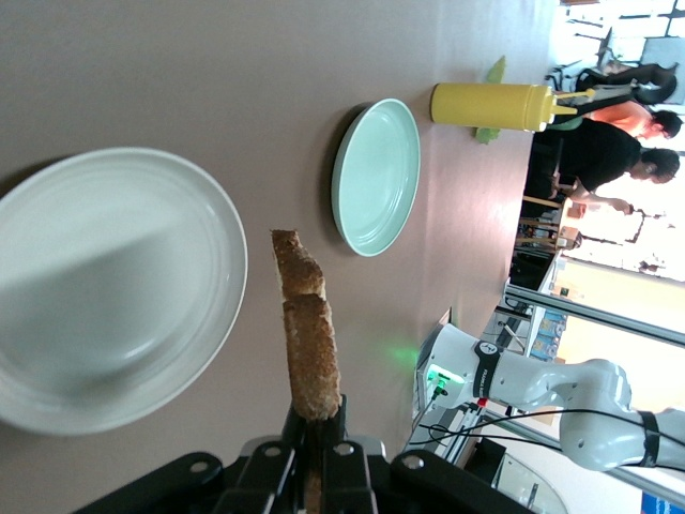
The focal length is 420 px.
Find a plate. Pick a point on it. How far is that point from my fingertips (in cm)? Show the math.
Where the fingertips would meet: pixel (319, 418), depth ≈ 16.4 cm
Plate: pixel (124, 252), depth ≈ 28.4 cm
Forward = object depth - fingertip depth = 28.4 - 16.4 = 12.0 cm
Right of the fingertips ≈ -14.2 cm
Down from the fingertips ≈ -6.9 cm
Straight-line distance = √(forward² + right² + down²) = √(12.0² + (-14.2)² + (-6.9)²) = 19.8 cm
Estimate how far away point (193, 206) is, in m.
0.326
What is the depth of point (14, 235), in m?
0.234
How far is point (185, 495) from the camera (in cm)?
10.0
